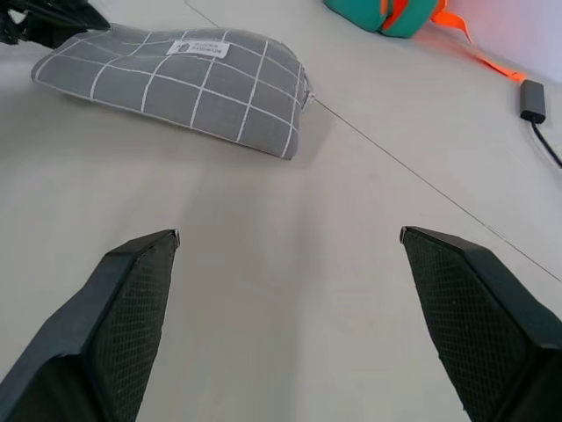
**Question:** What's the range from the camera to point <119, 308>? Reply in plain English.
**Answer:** The camera is separated from point <119, 308> by 65 mm.

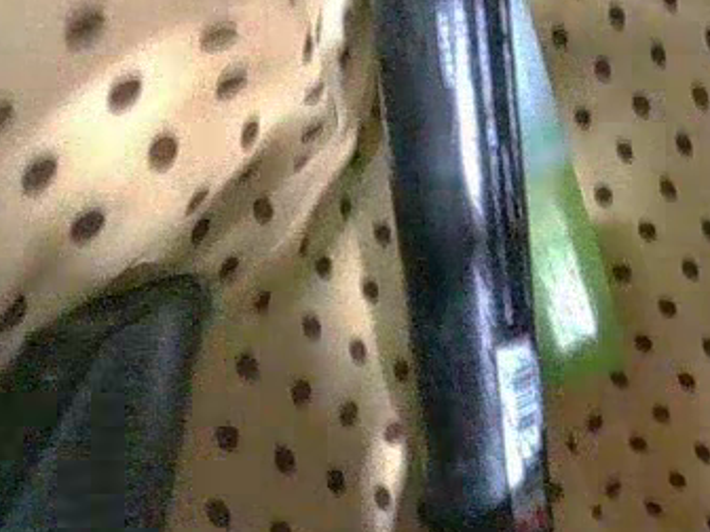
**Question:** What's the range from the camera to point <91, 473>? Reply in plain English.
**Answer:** The camera is separated from point <91, 473> by 73 mm.

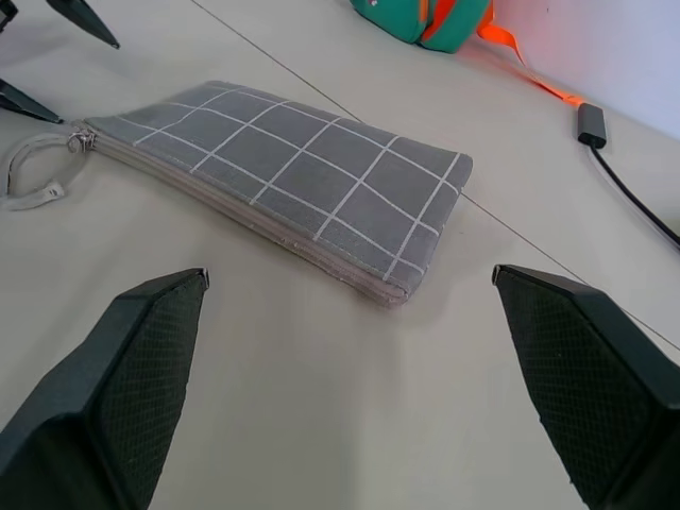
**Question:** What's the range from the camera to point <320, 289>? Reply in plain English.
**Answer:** The camera is separated from point <320, 289> by 213 mm.

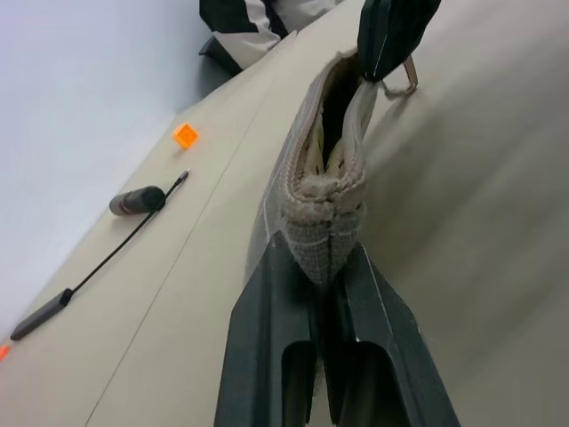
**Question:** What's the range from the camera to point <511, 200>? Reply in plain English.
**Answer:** The camera is separated from point <511, 200> by 144 mm.

